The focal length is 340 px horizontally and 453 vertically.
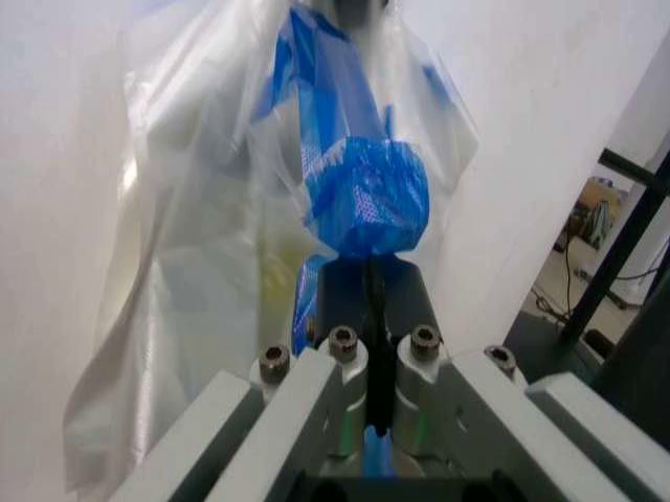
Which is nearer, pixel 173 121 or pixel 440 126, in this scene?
pixel 173 121

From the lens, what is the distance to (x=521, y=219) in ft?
1.695

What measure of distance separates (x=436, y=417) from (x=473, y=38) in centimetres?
35.1

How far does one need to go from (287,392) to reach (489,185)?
44.7 cm

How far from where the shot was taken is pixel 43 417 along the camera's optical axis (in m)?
0.316

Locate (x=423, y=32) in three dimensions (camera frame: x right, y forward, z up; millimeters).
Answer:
(86, 322, 158)

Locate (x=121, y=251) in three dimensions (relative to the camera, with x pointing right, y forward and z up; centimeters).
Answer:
(-15.0, 24.0, 0.2)

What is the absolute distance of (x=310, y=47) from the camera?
14.4 centimetres

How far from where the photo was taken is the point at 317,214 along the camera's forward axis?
11.5 cm

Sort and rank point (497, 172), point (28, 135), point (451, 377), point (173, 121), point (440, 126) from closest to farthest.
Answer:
point (451, 377)
point (173, 121)
point (28, 135)
point (440, 126)
point (497, 172)

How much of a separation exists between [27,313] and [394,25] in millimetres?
347

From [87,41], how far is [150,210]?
0.101 metres

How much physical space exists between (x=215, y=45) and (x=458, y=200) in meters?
0.332

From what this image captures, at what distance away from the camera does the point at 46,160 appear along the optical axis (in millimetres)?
240

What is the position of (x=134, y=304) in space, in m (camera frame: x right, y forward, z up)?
(-0.154, 0.262, -0.029)

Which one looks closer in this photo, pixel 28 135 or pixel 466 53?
pixel 28 135

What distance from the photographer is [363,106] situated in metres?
0.127

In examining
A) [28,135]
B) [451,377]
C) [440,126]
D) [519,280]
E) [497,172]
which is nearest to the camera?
[451,377]

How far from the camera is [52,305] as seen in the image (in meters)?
0.280

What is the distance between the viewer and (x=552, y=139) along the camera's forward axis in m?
0.471

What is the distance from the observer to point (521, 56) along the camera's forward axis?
1.269 ft

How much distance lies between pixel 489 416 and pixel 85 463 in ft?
1.168
